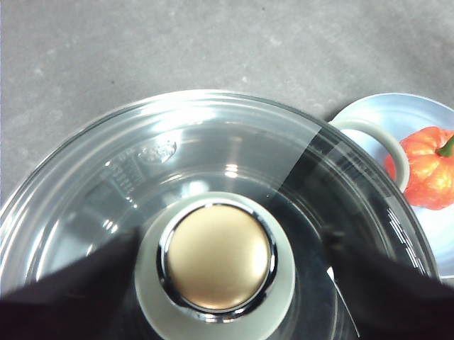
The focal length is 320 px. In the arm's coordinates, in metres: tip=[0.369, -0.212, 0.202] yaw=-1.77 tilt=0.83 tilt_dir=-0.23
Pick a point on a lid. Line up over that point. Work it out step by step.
Lid: pixel (171, 152)
Going straight down, the gripper lands at: (232, 235)
Gap right in the picture ≈ -0.039 m
Gap up in the picture ≈ 0.073 m
Picture right, in the arm's axes = (cos(yaw), sin(yaw)) = (cos(-1.77), sin(-1.77)) = (-0.198, -0.980)
Picture up, in the arm's axes = (-sin(yaw), cos(yaw)) = (0.980, -0.198)
Move = gap right · picture right + gap up · picture up = -0.039 · (-0.198, -0.980) + 0.073 · (0.980, -0.198) = (0.079, 0.024) m
Goal = tip + move = (0.369, -0.212) + (0.079, 0.024) = (0.448, -0.188) m
Distance to move = √(0.079² + 0.024²) = 0.083 m
Lined up before moving (within 0.02 m)? 0.083 ≥ 0.02, so no
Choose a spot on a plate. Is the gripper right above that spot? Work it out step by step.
Plate: pixel (402, 113)
Going straight down, the gripper lands at: (232, 235)
Gap right in the picture ≈ 0.204 m
Gap up in the picture ≈ 0.194 m
Picture right, in the arm's axes = (cos(yaw), sin(yaw)) = (cos(-1.77), sin(-1.77)) = (-0.198, -0.980)
Picture up, in the arm's axes = (-sin(yaw), cos(yaw)) = (0.980, -0.198)
Move = gap right · picture right + gap up · picture up = 0.204 · (-0.198, -0.980) + 0.194 · (0.980, -0.198) = (0.150, -0.238) m
Goal = tip + move = (0.369, -0.212) + (0.150, -0.238) = (0.519, -0.450) m
Distance to move = √(0.150² + (-0.238)²) = 0.281 m
Lined up (within 0.02 m)? 0.281 ≥ 0.02, so no
